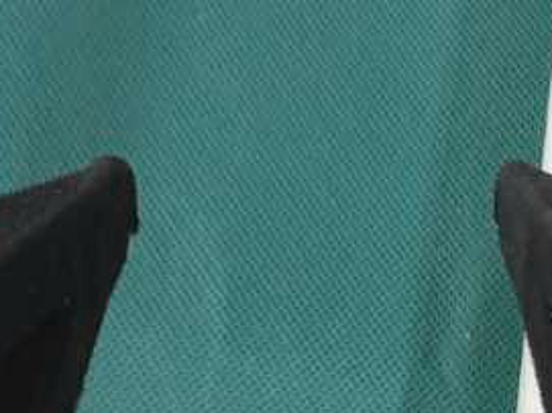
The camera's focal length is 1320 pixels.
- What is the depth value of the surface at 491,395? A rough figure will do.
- 0.26 metres
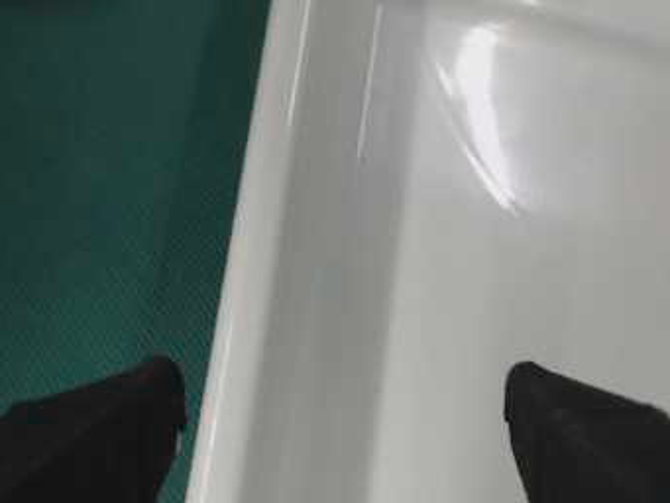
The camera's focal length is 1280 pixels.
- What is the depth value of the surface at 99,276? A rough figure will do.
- 0.28 metres
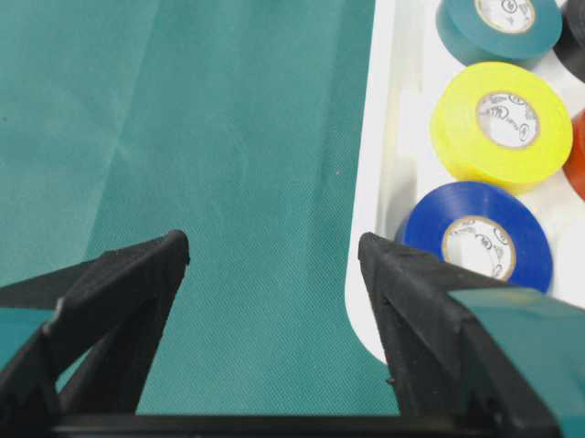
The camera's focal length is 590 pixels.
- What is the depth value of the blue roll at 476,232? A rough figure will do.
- 0.30 metres
